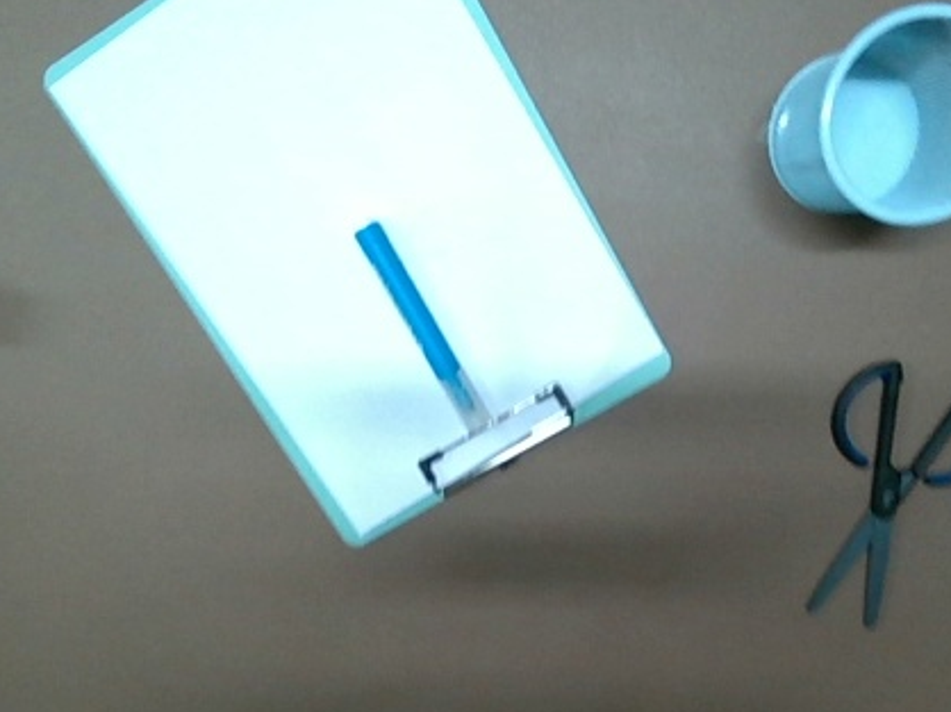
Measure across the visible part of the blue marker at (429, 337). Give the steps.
Actual span: about 12.9 cm
Opposite edges: (366, 228), (482, 429)
Span in the image = sqrt((482 - 366)^2 + (429 - 228)^2) = 232 px
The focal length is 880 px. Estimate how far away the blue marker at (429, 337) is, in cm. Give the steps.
Depth = focal length * actual span / span in the image = 880 * 12.9 / 232 = 48.9 cm
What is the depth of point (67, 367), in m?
0.509
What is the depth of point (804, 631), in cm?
55.1
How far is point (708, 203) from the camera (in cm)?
48.5
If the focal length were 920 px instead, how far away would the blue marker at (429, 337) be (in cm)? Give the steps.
Depth = focal length * actual span / span in the image = 920 * 12.9 / 232 = 51.2 cm
